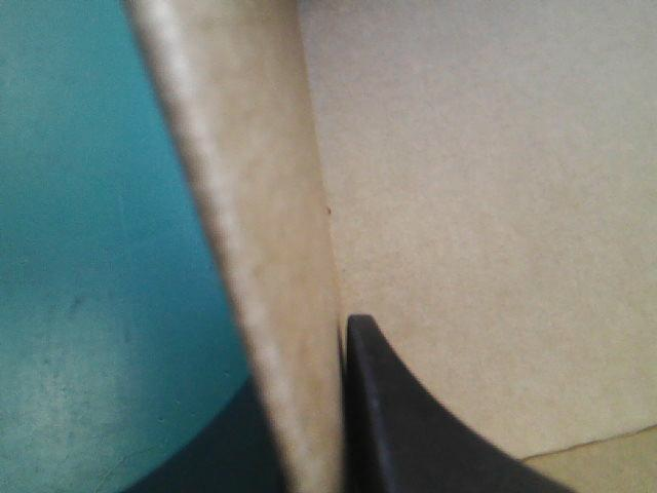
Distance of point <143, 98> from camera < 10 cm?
no
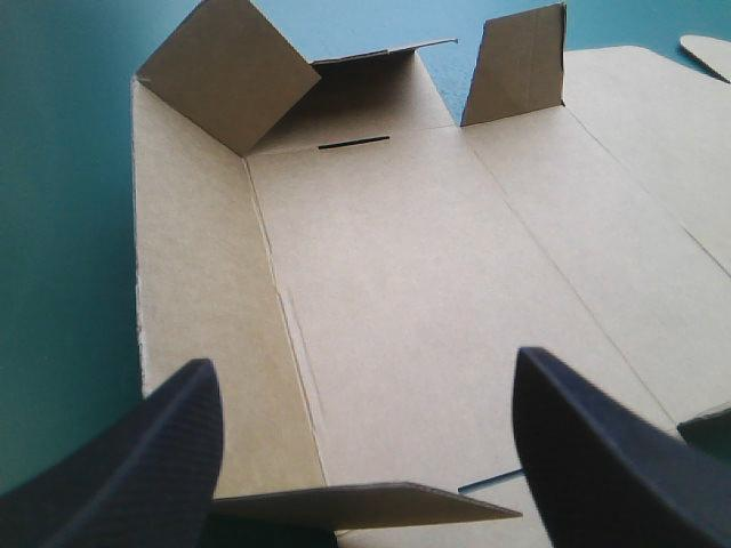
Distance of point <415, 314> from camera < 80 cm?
yes
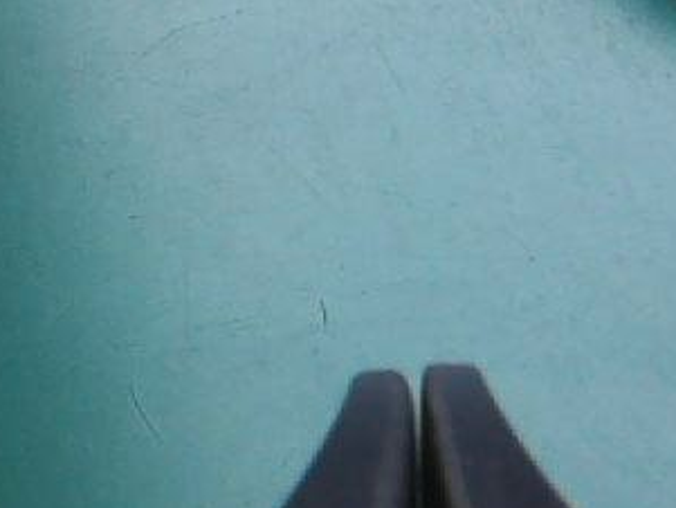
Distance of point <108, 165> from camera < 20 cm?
no
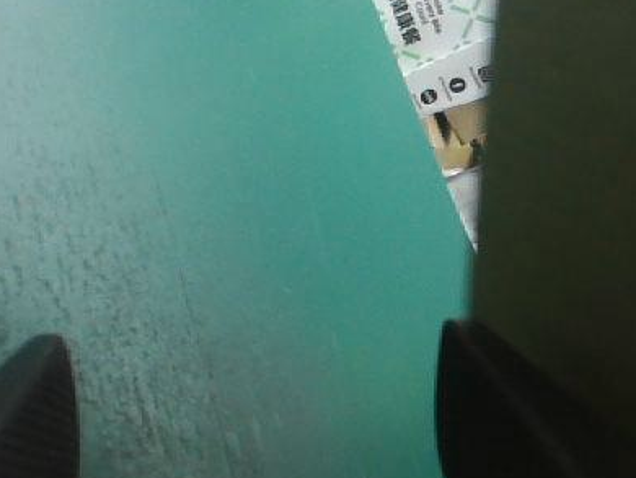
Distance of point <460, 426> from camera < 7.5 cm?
no
